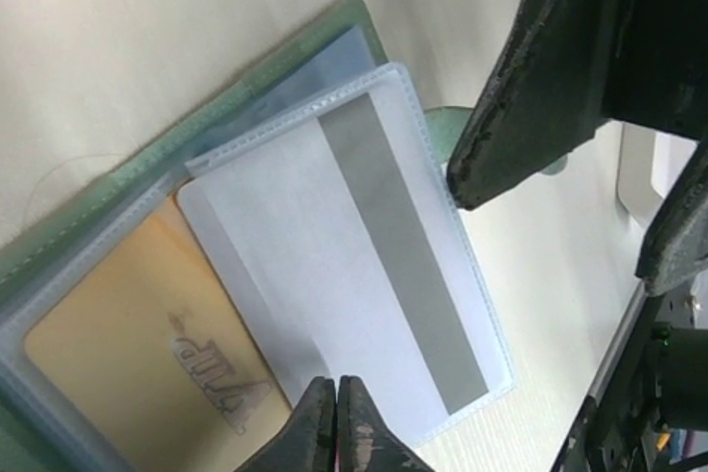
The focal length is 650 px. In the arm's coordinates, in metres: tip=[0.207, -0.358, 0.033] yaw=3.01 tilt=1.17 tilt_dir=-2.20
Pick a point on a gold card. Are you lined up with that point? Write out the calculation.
Gold card: pixel (142, 347)
Going straight down, the gripper lands at: (263, 387)
Error right in the picture ≈ -0.044 m
Error up in the picture ≈ 0.010 m
Picture right, in the arm's axes = (cos(yaw), sin(yaw)) = (cos(3.01), sin(3.01)) = (-0.991, 0.131)
Picture up, in the arm's axes = (-sin(yaw), cos(yaw)) = (-0.131, -0.991)
Move = error right × picture right + error up × picture up = -0.044 × (-0.991, 0.131) + 0.010 × (-0.131, -0.991) = (0.042, -0.016) m
Goal = tip + move = (0.207, -0.358) + (0.042, -0.016) = (0.249, -0.374) m
Length of the move = √(0.042² + (-0.016)²) = 0.045 m
Lined up (within 0.02 m)? 0.045 ≥ 0.02, so no
